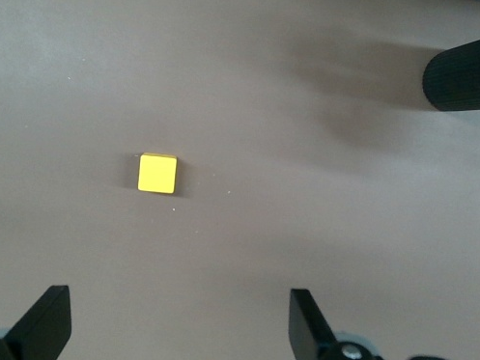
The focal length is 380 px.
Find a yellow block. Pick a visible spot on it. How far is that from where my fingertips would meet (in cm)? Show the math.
Where the fingertips would meet: pixel (183, 297), depth ≈ 16.4 cm
Yellow block: pixel (157, 167), depth ≈ 51.8 cm
Ahead = object depth − fingertip depth = 51.8 − 16.4 = 35.4 cm
Right of the fingertips ≈ -5.9 cm
Down from the fingertips ≈ -5.2 cm
Straight-line distance = √(ahead² + right² + down²) = √(35.4² + (-5.9)² + (-5.2)²) = 36.3 cm
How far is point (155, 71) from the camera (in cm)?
55.2
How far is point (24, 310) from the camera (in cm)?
57.3
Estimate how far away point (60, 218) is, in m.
0.56
